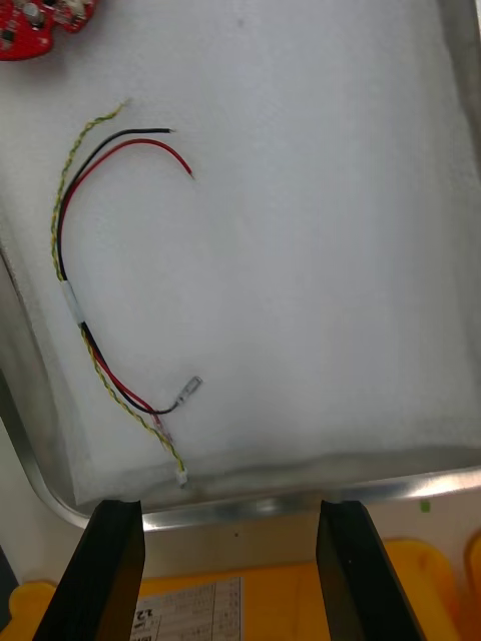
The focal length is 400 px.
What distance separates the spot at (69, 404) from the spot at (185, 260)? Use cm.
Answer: about 10.9 cm
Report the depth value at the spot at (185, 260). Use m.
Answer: about 0.197 m
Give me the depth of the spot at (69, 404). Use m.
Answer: about 0.226 m
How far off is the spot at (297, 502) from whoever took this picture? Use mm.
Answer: about 190 mm
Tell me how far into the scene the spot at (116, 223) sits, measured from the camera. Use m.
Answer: about 0.199 m
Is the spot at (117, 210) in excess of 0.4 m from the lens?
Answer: no
